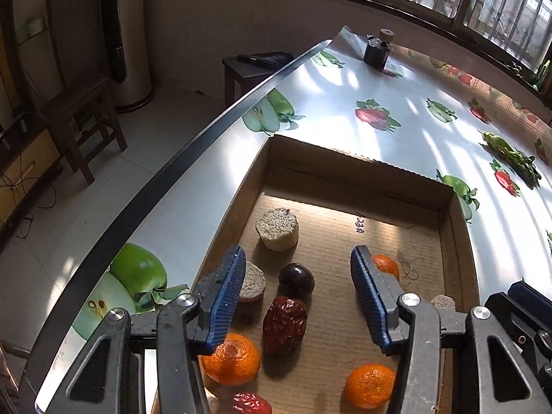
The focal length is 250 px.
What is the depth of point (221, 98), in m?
1.63
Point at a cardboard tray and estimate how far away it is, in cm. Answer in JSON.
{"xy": [345, 200], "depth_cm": 23.9}
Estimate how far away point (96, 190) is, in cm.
101.2
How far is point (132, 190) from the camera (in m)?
1.07
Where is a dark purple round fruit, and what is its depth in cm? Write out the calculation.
Pixel: (295, 277)
Endpoints: (289, 290), (306, 267)
Size in the image = √((306 - 289)² + (290 - 267)²) = 29 px
Real size ≈ 2.0 cm
Depth = focal length × real size / size in the image = 250 × 2.0 / 29 = 17.2 cm
